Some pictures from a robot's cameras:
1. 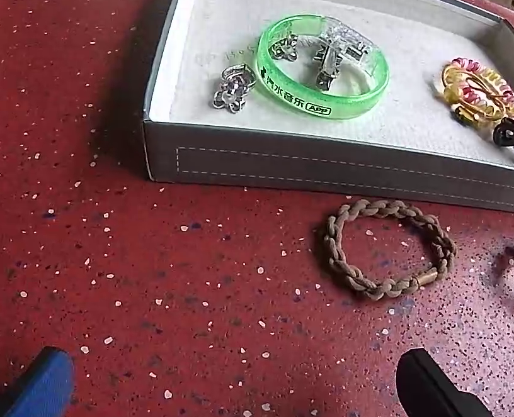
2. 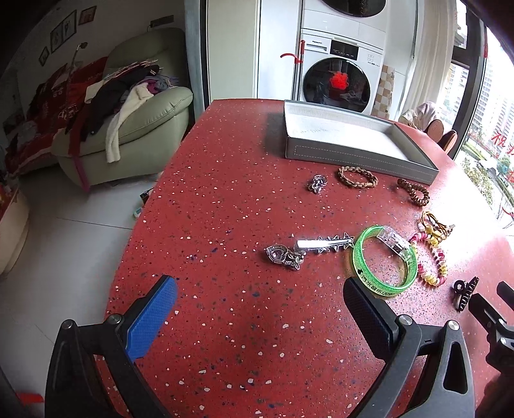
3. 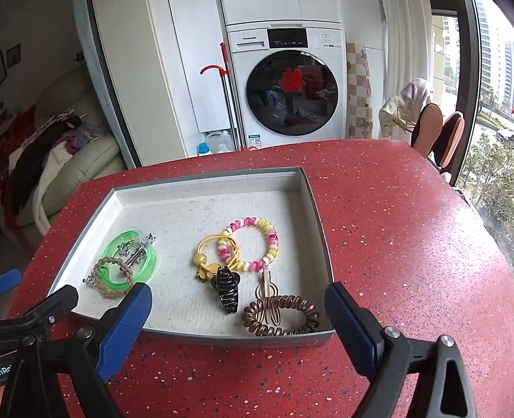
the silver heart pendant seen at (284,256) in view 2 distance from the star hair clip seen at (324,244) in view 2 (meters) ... 0.040
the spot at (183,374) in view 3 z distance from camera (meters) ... 0.140
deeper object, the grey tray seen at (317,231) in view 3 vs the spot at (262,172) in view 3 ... spot at (262,172) in view 3
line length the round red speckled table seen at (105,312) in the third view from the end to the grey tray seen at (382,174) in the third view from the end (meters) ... 0.123
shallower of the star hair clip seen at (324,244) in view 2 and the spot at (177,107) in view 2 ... star hair clip seen at (324,244) in view 2
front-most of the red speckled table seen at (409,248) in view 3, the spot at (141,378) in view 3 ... spot at (141,378) in view 3
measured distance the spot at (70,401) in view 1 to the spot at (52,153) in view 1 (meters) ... 0.116
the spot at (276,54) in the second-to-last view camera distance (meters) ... 0.967
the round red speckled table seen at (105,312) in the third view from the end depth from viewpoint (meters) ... 0.129
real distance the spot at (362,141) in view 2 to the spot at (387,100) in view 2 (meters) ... 1.327
